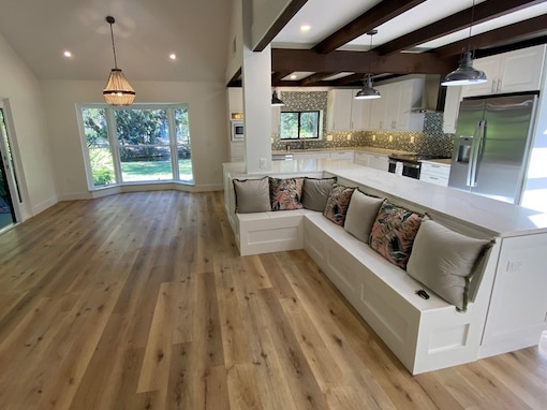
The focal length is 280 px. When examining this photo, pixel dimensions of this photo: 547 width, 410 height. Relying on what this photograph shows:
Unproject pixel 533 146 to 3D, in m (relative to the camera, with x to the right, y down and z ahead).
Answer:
(3.02, -0.70, 3.46)

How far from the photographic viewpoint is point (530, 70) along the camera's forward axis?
11.1 ft

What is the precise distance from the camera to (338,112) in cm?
675

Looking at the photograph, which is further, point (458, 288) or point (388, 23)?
point (388, 23)

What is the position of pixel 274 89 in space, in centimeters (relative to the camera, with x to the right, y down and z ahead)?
(-1, -256, 609)

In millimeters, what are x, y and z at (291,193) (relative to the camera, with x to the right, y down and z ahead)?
(214, -158, 3659)

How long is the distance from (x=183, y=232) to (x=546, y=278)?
12.5 feet

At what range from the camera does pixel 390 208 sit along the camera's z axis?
8.34 feet

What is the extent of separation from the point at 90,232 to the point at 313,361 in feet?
12.5

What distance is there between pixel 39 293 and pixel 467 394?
3522 millimetres

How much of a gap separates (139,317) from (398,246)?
2.20m

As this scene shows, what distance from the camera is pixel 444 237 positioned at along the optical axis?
1.94 metres

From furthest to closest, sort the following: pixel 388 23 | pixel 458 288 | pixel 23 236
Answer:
pixel 23 236 > pixel 388 23 > pixel 458 288

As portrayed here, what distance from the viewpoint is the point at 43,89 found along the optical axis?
17.3 feet

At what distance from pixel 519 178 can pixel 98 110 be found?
7.49 m

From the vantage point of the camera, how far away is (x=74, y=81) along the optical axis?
5.39 meters

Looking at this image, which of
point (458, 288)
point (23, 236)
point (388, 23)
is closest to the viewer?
point (458, 288)

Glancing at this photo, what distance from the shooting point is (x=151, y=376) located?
185 centimetres

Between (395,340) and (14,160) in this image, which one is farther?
(14,160)

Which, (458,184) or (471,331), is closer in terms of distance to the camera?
(471,331)

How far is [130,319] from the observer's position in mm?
2364

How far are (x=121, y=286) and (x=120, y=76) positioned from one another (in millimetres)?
3091

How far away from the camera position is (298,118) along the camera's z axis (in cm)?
706
